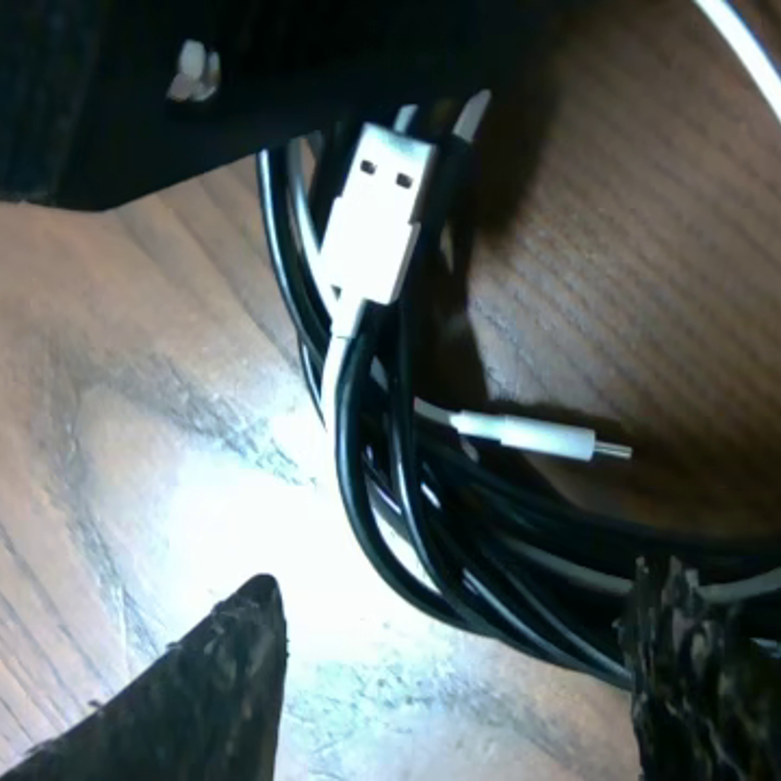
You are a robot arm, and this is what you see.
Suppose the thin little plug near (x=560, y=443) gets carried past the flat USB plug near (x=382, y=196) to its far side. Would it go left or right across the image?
left

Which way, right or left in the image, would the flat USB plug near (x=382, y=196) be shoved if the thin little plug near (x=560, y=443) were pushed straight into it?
left

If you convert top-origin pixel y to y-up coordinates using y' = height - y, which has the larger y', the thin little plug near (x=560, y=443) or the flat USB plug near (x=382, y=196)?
the flat USB plug

